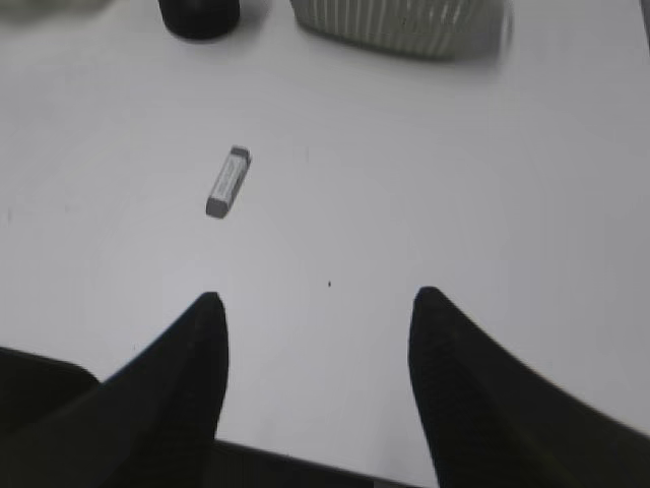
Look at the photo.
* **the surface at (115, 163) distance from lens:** 39.7 cm
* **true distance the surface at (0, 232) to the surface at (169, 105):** 16.2 cm
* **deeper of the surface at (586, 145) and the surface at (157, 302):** the surface at (586, 145)
